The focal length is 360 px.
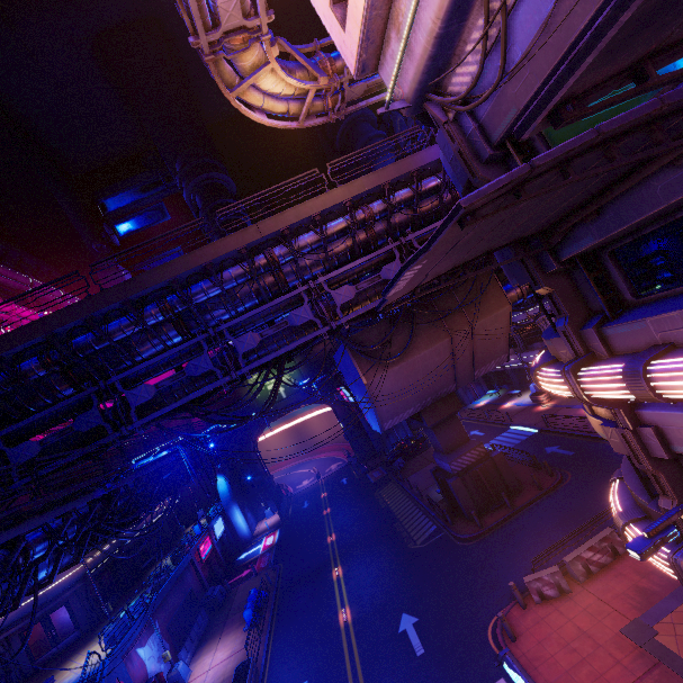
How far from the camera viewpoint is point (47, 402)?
1578 centimetres

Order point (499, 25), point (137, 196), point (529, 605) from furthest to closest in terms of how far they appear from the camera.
point (137, 196) > point (529, 605) > point (499, 25)

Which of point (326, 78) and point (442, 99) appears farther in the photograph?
point (326, 78)

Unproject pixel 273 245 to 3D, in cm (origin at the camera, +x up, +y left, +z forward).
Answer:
(438, 309, 1668)

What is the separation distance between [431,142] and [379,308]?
25689mm

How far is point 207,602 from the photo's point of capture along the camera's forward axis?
92.0 ft

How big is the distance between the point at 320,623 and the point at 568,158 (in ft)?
82.1

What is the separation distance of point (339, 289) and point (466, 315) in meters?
8.49

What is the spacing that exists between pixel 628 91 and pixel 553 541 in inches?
818

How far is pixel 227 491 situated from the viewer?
4270 centimetres

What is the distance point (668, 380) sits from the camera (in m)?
5.96

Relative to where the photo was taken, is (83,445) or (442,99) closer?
(442,99)

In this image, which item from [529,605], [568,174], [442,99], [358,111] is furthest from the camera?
[358,111]

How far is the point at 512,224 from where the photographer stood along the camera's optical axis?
19.2ft

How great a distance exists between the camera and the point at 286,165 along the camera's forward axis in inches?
2852

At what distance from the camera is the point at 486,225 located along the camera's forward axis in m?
4.84

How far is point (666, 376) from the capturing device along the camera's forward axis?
5.97 m

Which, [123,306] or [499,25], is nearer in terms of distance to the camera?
[499,25]

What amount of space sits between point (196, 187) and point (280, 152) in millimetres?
27732

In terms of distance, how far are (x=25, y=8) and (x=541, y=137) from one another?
67084 mm

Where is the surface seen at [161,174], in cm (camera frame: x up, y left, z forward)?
(2863, 3097, 6301)

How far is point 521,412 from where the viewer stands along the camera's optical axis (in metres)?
36.5

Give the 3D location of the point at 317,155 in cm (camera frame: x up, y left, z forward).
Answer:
(3435, 434, 6755)
